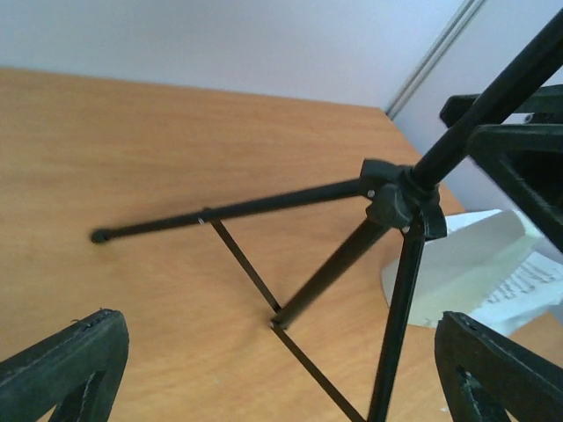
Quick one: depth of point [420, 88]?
The estimated depth of point [420, 88] from the camera is 34.4 in.
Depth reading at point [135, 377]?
Along the camera's viewing axis, point [135, 377] is 12.3 in out.
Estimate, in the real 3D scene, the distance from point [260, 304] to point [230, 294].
The distance of point [260, 304] from point [230, 294] is about 1.5 in.
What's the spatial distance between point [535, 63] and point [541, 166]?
Point [541, 166] lies at a distance from point [535, 63] of about 2.1 in.
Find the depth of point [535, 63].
Point [535, 63] lies at roughly 6.3 in from the camera.
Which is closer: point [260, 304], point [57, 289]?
Looking at point [260, 304] and point [57, 289], what sits nearer the lens is point [57, 289].
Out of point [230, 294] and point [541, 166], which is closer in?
Of point [230, 294] and point [541, 166], the one in front from the camera's view is point [541, 166].
